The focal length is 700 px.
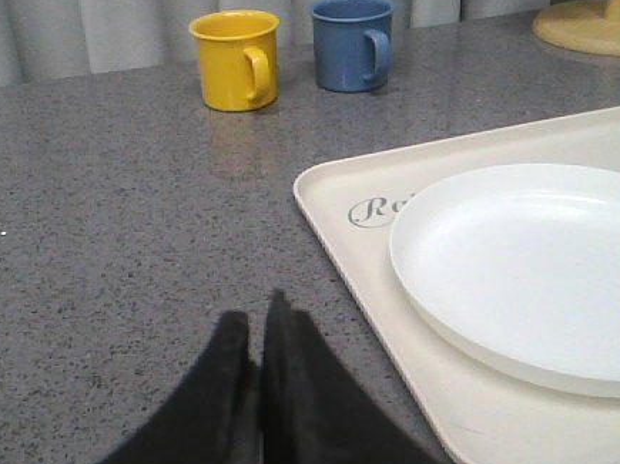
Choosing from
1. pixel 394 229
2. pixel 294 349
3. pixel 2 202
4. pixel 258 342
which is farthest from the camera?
pixel 2 202

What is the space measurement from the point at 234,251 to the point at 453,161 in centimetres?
17.8

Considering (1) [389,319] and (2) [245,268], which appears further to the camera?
(2) [245,268]

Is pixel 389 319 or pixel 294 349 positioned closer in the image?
pixel 294 349

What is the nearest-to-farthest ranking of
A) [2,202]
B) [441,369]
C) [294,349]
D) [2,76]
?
[294,349]
[441,369]
[2,202]
[2,76]

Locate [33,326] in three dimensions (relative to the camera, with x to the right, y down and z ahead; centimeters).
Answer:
(-14.6, 5.0, 36.6)

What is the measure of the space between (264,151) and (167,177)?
78 mm

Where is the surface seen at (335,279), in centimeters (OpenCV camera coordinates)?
(1.4, 2.6, 39.2)

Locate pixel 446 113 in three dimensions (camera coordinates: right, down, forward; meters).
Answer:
(0.112, -0.098, 0.577)

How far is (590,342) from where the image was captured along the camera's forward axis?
34.0 cm

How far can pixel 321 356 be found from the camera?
10.2 cm

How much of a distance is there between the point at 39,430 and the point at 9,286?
117 millimetres

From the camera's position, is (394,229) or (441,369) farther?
(394,229)

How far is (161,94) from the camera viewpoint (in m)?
0.639

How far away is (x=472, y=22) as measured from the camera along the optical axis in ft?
2.541

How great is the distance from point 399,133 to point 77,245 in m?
0.261

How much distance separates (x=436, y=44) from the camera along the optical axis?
71.8 centimetres

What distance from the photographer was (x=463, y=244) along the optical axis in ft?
1.346

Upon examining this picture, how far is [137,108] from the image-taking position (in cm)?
61.2

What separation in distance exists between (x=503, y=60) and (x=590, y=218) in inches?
11.53

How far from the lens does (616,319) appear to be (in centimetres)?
35.3

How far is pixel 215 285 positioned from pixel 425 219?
129mm

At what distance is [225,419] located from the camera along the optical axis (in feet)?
0.274
